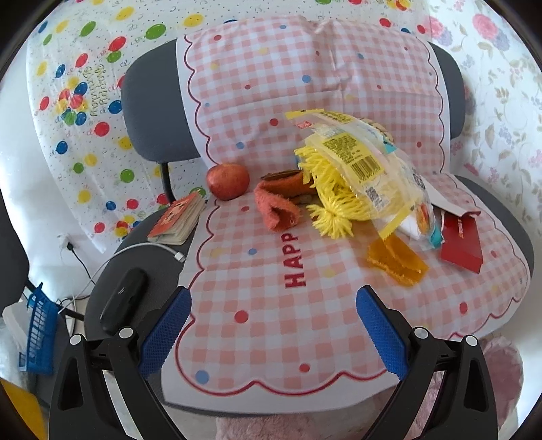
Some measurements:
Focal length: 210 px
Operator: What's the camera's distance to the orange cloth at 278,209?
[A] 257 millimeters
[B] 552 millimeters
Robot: A
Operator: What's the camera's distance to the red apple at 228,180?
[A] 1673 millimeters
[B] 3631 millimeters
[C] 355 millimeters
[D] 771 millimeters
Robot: C
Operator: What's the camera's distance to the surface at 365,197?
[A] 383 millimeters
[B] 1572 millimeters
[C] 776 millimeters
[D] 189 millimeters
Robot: D
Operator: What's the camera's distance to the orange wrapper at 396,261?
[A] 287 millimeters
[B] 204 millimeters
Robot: B
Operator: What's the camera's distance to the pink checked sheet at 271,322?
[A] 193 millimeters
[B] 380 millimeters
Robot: A
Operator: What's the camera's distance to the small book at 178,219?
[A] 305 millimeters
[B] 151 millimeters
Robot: A
